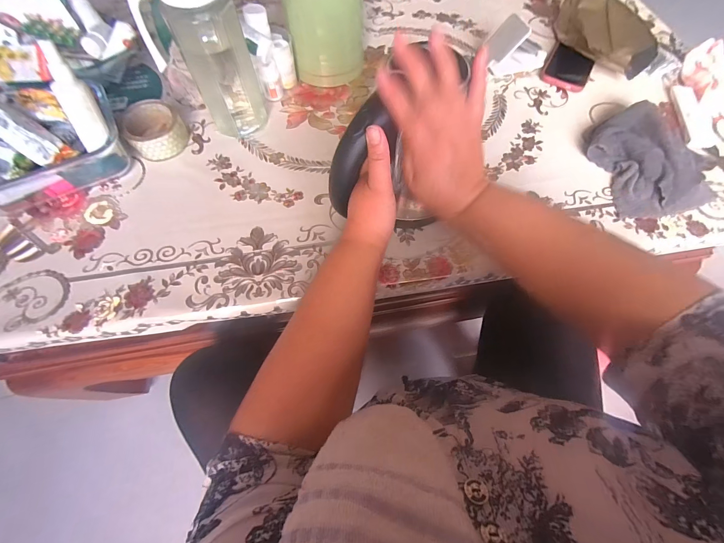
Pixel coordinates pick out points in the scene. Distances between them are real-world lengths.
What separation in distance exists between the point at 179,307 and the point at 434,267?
0.332 m

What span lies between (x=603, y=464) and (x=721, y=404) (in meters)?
0.088

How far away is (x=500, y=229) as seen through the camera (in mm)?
304

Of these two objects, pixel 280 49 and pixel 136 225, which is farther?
pixel 280 49

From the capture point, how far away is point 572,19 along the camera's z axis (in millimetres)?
601

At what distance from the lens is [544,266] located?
0.288 meters

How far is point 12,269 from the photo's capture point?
0.397 metres

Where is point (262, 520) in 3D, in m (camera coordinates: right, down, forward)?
(-0.064, 0.160, 0.196)

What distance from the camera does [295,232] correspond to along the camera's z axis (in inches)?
17.10

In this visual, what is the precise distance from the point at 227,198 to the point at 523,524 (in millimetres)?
476

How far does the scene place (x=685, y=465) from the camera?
18.6 cm

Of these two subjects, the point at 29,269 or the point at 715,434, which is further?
the point at 29,269

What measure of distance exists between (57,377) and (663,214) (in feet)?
3.412

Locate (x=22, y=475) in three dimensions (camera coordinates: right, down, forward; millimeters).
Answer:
(-941, 565, 848)

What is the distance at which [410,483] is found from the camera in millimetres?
181

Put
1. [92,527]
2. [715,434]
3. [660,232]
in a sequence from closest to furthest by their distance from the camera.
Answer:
[715,434]
[660,232]
[92,527]

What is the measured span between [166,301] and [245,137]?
0.290 meters

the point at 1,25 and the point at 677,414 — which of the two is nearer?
the point at 677,414

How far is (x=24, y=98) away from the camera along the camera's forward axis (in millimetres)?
403

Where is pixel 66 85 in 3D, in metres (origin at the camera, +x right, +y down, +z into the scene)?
(-0.361, -0.228, 0.374)

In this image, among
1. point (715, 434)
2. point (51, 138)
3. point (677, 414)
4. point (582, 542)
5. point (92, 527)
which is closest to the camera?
point (582, 542)

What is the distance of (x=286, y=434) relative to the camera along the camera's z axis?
0.812 feet

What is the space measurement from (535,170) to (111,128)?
63.0 centimetres
